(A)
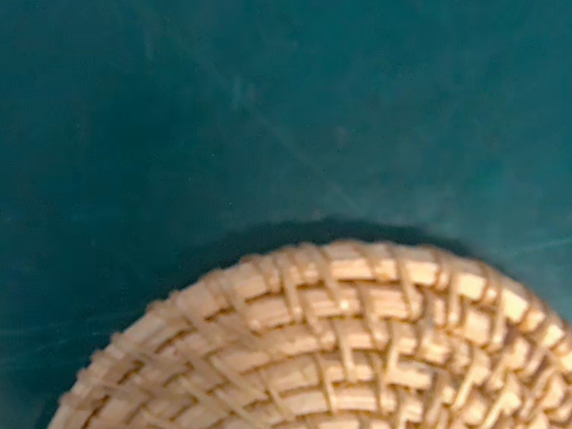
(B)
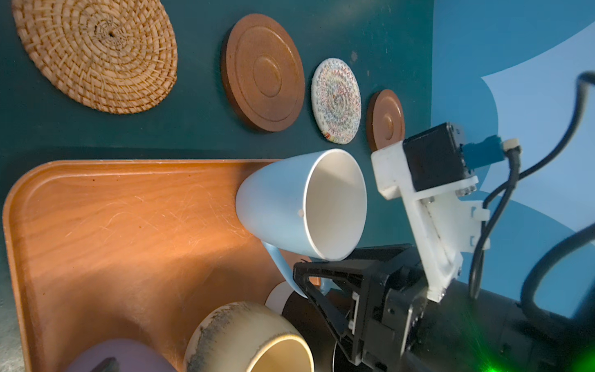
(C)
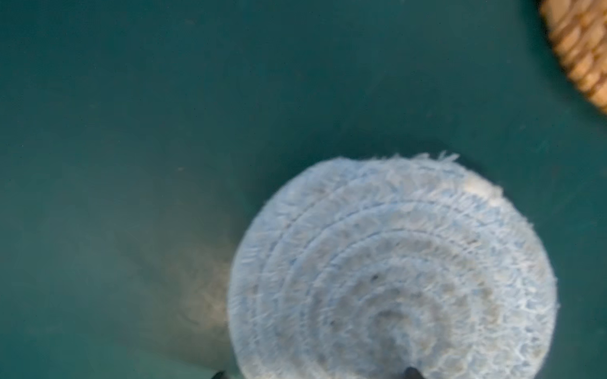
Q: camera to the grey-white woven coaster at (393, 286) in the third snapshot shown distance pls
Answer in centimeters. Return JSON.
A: {"estimate_cm": 8.3}
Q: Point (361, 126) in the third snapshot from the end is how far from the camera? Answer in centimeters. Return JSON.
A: {"estimate_cm": 8.0}
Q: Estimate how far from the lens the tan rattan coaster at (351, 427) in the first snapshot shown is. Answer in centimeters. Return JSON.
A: {"estimate_cm": 8.4}
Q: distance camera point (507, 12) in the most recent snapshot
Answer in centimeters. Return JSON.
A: {"estimate_cm": 7.5}
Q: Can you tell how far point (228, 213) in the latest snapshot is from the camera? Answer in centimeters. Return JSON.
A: {"estimate_cm": 8.8}
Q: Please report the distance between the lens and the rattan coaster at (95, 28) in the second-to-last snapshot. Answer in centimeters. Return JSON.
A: {"estimate_cm": 18.4}
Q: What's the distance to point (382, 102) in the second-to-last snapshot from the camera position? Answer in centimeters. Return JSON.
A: {"estimate_cm": 47.1}
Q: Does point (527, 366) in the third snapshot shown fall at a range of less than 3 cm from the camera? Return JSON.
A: {"estimate": false}
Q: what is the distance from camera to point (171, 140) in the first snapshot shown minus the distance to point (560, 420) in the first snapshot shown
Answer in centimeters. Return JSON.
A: {"estimate_cm": -2.2}
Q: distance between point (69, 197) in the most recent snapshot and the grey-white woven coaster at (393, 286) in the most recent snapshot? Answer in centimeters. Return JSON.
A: {"estimate_cm": 10.8}
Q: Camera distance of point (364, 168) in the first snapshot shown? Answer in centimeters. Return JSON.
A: {"estimate_cm": 8.1}
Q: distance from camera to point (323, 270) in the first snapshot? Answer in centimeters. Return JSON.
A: {"estimate_cm": 8.0}
